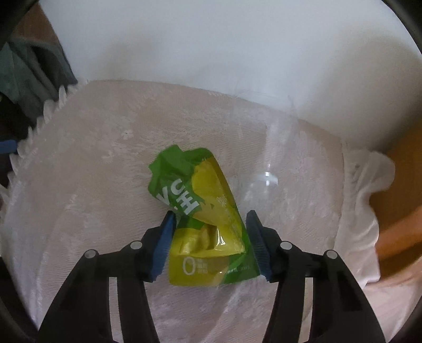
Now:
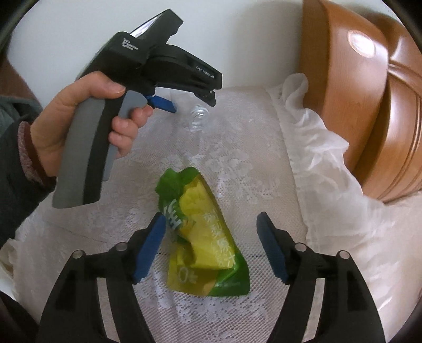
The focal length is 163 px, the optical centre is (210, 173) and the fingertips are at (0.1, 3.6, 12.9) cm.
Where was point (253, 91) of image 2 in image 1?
[328, 145]
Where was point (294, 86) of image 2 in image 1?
[376, 174]
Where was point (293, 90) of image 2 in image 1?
[373, 179]
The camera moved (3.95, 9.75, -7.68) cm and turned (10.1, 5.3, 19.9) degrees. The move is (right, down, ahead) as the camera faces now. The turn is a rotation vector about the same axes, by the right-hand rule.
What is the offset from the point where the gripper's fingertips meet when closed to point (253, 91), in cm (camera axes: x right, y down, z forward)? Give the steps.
Same point in image 1: (328, 145)
Lens distortion: noticeable, but triangulation still works here
With the camera's turn undone = (328, 145) rotated by (-10.1, -5.3, -19.9) degrees = (293, 142)
Disparity in y = 142 - 91 = 51 px
Pixels from centre = 142 - 173 = -31 px
Depth = (focal length · move down - pixels from centre · move ahead) / disparity = (163 · 9.75 - (-31) · (-7.68)) / 51 = (1589.25 - 238.08) / 51 = 1351.17 / 51 = 26.5 cm
Right of the camera ≈ 8.0 cm
Down from the camera ≈ -15.1 cm
Offset = (right, down, depth) - fingertips = (8.0, -15.1, 26.5) - (0.1, 3.6, 12.9) = (7.9, -18.7, 13.6) cm
Would the fingertips close on that exact spot? no
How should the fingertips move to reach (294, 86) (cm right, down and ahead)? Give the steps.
Same point in image 1: (376, 174)
Lens distortion: noticeable, but triangulation still works here
With the camera's turn undone = (376, 174) rotated by (-10.1, -5.3, -19.9) degrees = (343, 152)
Disparity in y = 152 - 86 = 66 px
Pixels from centre = 152 - 173 = -21 px
Depth = (focal length · move down - pixels from centre · move ahead) / disparity = (163 · 9.75 - (-21) · (-7.68)) / 66 = (1589.25 - 161.28) / 66 = 1427.97 / 66 = 21.6 cm
Right of the camera ≈ 13.9 cm
Down from the camera ≈ -14.5 cm
Offset = (right, down, depth) - fingertips = (13.9, -14.5, 21.6) - (0.1, 3.6, 12.9) = (13.8, -18.1, 8.7) cm
Would the fingertips close on that exact spot? no
